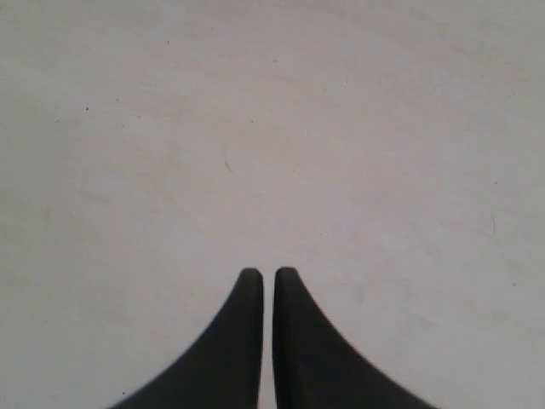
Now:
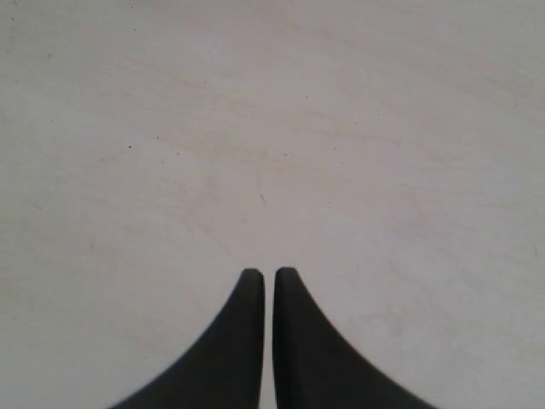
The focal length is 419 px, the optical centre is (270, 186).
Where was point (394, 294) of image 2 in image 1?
[356, 261]
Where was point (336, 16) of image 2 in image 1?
out of view
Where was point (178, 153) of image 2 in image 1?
[139, 117]
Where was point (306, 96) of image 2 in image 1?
[274, 60]
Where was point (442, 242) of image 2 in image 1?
[404, 211]
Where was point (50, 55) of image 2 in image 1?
[1, 9]
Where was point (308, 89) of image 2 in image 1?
[276, 52]
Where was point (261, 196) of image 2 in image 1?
[226, 163]
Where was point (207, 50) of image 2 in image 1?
[170, 8]
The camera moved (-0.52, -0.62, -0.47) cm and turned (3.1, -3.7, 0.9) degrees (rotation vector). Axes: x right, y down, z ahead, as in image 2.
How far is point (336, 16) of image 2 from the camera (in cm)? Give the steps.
Match in image 1: out of view, so can't triangulate
Depth by eye ≈ 26.6 cm
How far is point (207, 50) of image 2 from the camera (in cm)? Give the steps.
Match in image 1: (170, 8)
Lens distortion: small
Without the rotation = (170, 8) rotated by (-3.1, 3.7, -0.9) degrees = (197, 38)
Parallax in y = 38 - 50 = -12 px
Pixels from centre = 38 - 186 = -148 px
Depth = (focal length * move down - pixels from centre * move ahead) / parallax = (419 * (-0.62) - (-148) * (-0.47)) / (-12) = (-259.78 - 69.56) / (-12) = -329.34 / (-12) = 27.4 cm
